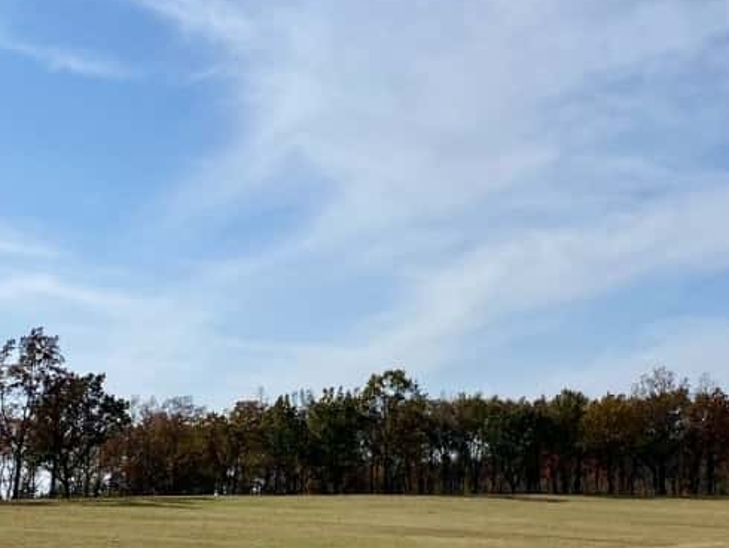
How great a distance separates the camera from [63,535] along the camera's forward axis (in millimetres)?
68776

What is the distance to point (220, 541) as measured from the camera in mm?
64651

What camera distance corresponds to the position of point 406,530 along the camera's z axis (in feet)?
256

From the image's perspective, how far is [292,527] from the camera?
259 ft

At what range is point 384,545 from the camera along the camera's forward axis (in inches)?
2548

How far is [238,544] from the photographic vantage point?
63.2 metres

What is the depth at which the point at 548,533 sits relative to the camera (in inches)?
3022

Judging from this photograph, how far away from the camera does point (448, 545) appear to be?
6494 centimetres
